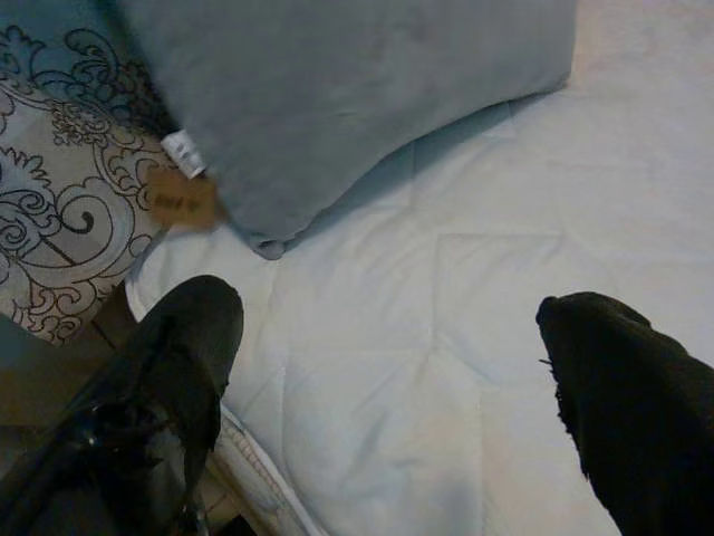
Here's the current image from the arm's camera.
The real-world distance between pixel (x=162, y=164) and pixel (x=628, y=457) is approximately 34.7 cm.
Pixel (x=396, y=28) is at a depth of 27.8 cm.
The picture puts pixel (x=252, y=451) at a depth of 27.3 cm.
